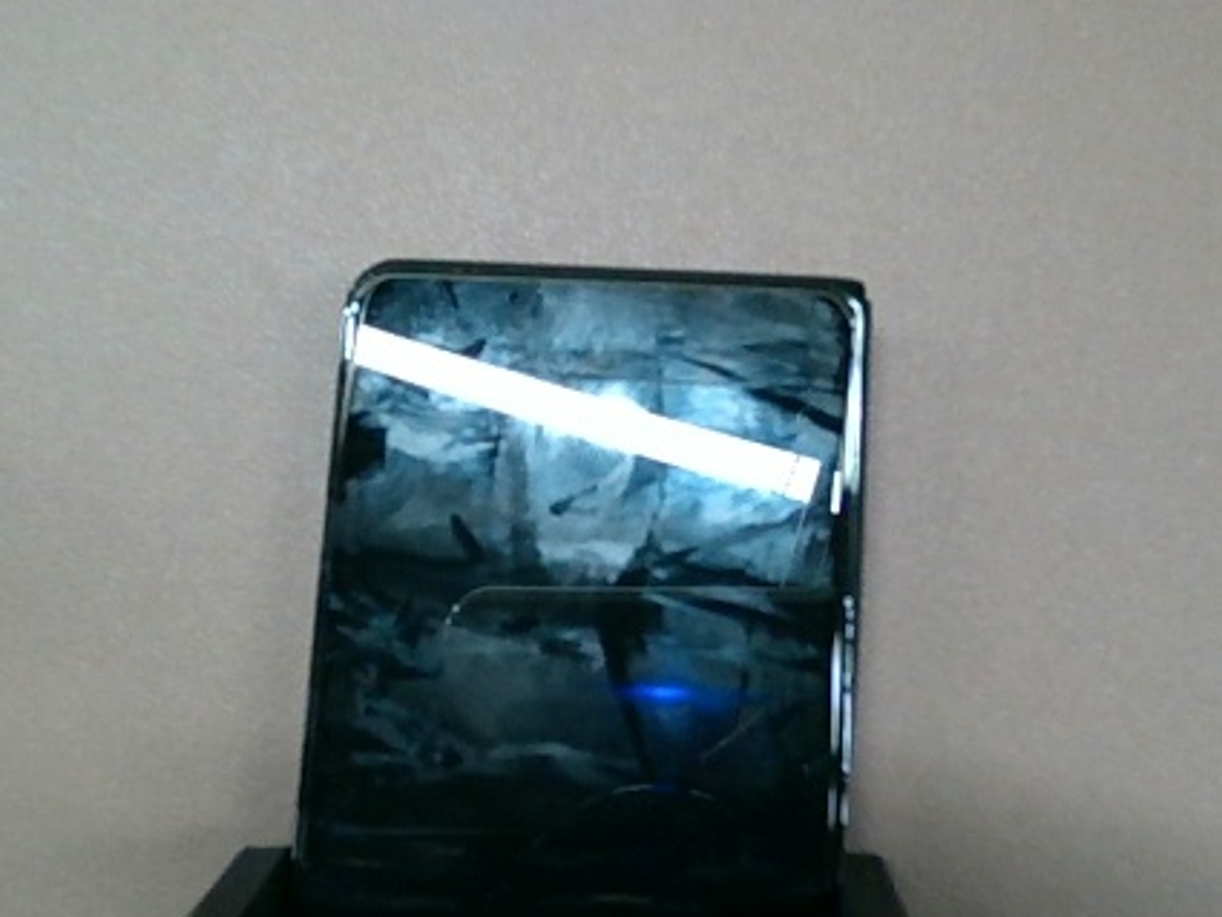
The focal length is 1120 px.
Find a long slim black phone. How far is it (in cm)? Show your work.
Pixel: (573, 797)
Opposite edges: (312, 712), (849, 746)
Size in the image = √((849 - 312)² + (746 - 712)²) = 538 px
Real size ≈ 6.9 cm
Depth = focal length · real size / size in the image = 1120 · 6.9 / 538 = 14.4 cm
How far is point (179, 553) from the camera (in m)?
0.160
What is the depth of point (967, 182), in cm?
16.0
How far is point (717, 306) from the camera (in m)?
0.148
